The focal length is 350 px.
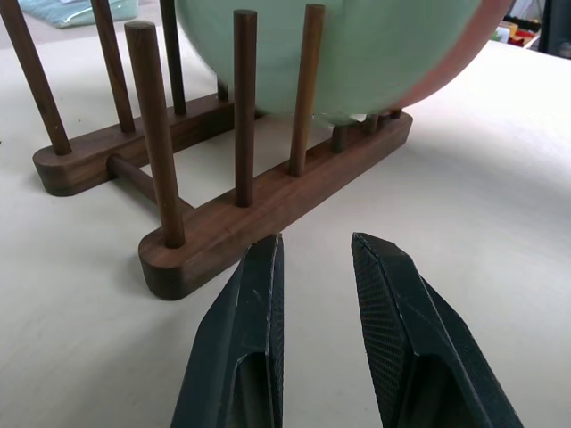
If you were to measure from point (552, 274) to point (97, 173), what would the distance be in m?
0.24

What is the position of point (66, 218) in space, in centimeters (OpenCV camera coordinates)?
(-10.9, 0.2, 17.4)

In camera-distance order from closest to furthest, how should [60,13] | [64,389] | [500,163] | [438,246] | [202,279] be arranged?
1. [64,389]
2. [202,279]
3. [438,246]
4. [500,163]
5. [60,13]

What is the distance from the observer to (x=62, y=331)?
0.418ft

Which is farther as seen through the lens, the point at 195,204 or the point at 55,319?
the point at 195,204

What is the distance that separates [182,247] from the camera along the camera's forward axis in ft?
0.45

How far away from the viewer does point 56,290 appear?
0.14 meters

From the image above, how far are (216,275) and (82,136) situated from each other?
117 millimetres

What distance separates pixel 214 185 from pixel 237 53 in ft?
0.31

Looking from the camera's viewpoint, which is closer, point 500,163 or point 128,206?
point 128,206

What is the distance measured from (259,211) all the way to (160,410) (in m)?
0.08

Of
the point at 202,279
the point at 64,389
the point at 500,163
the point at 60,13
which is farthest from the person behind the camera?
the point at 60,13

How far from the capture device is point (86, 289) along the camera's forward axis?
14.2 centimetres

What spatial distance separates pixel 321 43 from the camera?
0.15 m

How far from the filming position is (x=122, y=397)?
11.2 cm

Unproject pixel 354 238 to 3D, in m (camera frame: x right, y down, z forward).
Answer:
(0.020, 0.007, 0.100)

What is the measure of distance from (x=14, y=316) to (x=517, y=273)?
0.22m

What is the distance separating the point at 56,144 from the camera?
6.96 inches

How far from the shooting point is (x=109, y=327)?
0.427 feet

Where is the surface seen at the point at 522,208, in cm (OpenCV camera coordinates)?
(14.5, -0.4, 21.3)

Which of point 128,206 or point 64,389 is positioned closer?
point 64,389

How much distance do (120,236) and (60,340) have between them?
0.06m

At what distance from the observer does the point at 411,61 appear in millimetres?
152
